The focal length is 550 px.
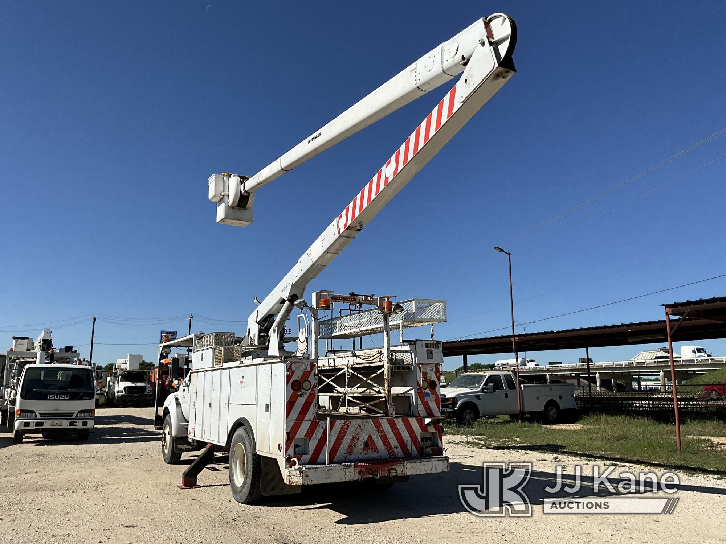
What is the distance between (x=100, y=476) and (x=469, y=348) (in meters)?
22.7

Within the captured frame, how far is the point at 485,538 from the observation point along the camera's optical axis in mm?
5996

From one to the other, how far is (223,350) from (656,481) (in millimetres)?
7683

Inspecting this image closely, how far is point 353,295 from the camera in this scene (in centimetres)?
823

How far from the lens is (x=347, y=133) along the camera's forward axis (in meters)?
7.79

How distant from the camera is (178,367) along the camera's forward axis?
1110 centimetres

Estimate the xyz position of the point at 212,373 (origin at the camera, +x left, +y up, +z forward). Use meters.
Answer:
(2.57, -1.74, 9.31)

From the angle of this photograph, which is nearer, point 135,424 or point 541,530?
point 541,530

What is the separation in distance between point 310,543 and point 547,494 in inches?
170

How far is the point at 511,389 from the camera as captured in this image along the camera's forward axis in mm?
20625

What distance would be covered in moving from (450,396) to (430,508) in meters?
12.1

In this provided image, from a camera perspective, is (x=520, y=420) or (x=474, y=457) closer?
(x=474, y=457)

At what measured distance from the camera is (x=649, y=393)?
126 ft

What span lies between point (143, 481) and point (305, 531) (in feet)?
14.4

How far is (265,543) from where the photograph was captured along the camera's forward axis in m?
5.71

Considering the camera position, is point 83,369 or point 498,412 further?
point 498,412

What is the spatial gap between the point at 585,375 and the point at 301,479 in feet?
222

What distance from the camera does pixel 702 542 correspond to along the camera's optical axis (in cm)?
586

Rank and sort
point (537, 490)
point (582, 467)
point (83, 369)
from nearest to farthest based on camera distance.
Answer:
1. point (537, 490)
2. point (582, 467)
3. point (83, 369)

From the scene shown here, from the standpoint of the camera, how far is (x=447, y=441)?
15039mm

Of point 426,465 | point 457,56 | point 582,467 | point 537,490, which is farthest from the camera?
point 582,467

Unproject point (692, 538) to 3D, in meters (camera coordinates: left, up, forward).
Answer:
(-3.60, -2.92, 5.97)

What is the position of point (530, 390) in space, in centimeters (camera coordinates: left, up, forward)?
(-642, -455, 2098)
